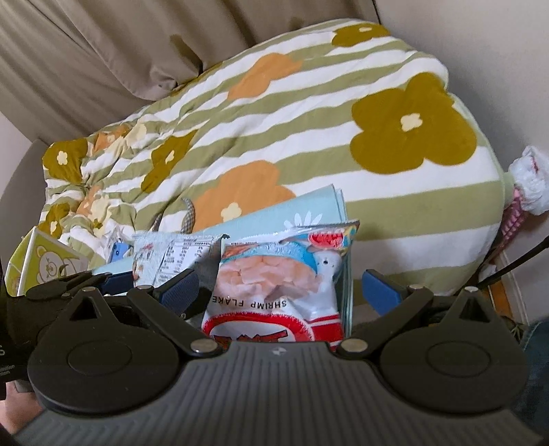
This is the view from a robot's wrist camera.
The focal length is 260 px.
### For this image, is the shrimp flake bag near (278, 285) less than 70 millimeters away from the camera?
nope

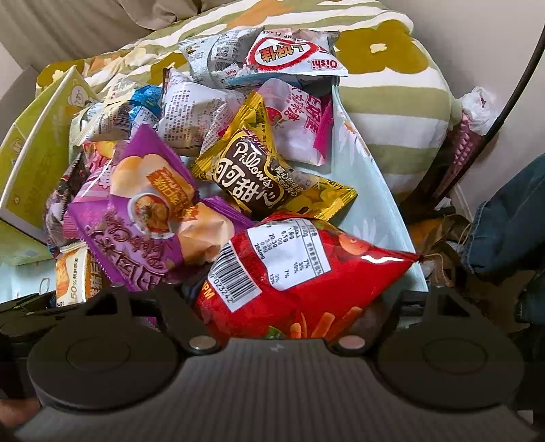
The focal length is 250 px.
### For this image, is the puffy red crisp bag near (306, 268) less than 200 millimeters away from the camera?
yep

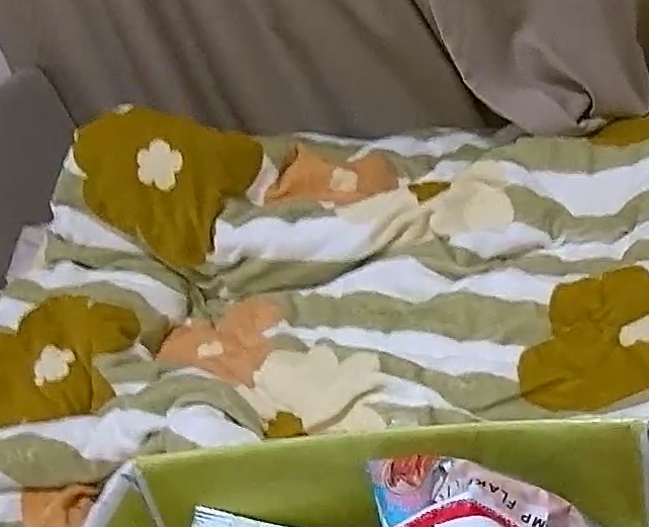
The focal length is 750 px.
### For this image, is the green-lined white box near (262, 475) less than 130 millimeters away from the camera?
nope

